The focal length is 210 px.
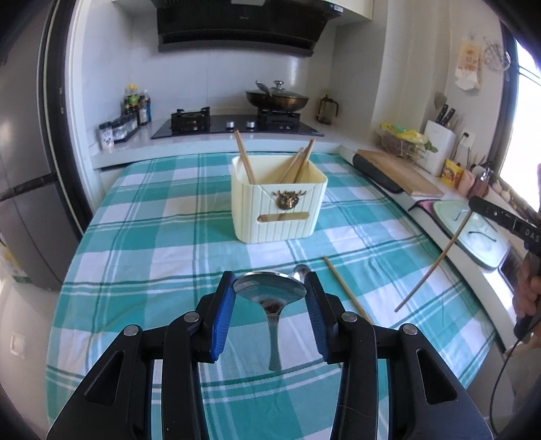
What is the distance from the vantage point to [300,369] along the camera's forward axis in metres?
0.22

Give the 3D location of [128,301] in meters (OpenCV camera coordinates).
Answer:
(-0.220, 0.122, 0.259)

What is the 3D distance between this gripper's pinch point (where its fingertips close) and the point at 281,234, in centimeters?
26.8

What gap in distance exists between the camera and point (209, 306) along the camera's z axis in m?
0.08

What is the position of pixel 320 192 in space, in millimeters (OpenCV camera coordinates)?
(90, -56, 354)

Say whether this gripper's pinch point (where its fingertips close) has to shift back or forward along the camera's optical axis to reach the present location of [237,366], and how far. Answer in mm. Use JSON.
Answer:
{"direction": "forward", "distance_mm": 87}

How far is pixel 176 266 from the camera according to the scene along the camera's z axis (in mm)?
329

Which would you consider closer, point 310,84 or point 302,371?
point 302,371

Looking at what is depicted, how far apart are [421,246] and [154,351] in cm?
57.1

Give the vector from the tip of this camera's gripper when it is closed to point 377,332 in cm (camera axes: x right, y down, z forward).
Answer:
(4.3, 0.8, -6.4)

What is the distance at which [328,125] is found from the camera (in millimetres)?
1140

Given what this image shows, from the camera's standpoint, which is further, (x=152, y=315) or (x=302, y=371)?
(x=152, y=315)

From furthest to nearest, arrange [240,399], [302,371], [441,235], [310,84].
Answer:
1. [310,84]
2. [441,235]
3. [302,371]
4. [240,399]

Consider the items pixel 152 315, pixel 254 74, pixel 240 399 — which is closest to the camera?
pixel 240 399

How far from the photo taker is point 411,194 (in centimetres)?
50.1

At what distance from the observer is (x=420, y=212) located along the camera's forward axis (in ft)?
1.53

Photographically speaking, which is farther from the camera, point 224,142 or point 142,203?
point 224,142

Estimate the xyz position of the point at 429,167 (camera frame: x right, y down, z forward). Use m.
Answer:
(0.773, -0.275, 0.759)

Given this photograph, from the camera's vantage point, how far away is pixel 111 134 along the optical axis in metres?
0.60

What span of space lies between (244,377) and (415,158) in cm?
109.2

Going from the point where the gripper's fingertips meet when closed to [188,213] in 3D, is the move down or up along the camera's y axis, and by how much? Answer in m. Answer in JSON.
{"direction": "up", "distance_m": 0.059}

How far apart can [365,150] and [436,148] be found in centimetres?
41.0

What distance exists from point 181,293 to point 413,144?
106.1 cm

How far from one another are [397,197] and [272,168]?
41.1cm

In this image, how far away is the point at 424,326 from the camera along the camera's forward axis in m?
0.26

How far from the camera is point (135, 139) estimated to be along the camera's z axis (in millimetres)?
708

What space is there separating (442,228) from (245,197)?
0.48 metres
